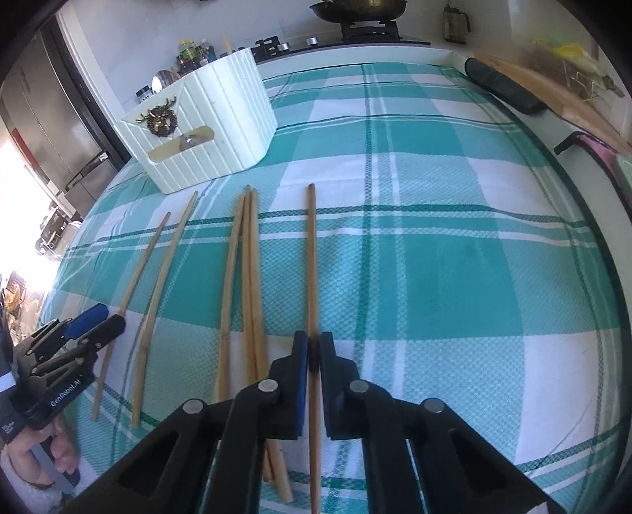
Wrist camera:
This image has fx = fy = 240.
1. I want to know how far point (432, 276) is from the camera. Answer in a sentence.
Measured from the camera, point (432, 276) is 13 cm away.
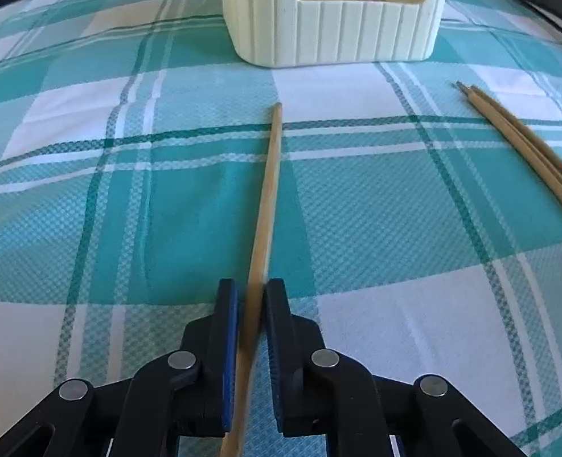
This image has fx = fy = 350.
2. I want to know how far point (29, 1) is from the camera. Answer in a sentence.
Measured from the camera, point (29, 1) is 37 cm away.
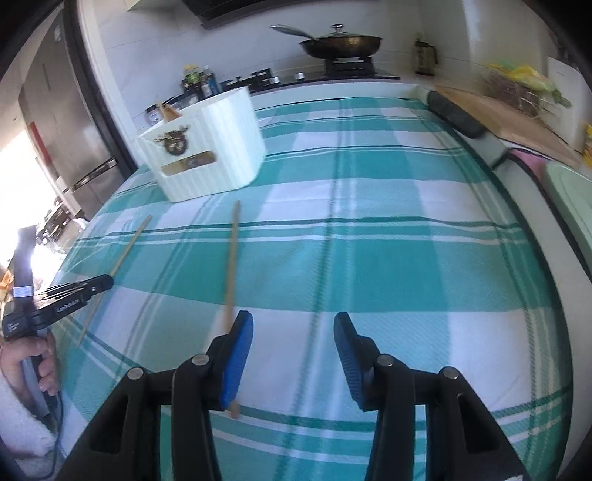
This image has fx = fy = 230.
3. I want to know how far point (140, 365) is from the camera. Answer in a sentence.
Measured from the camera, point (140, 365) is 15 cm away.
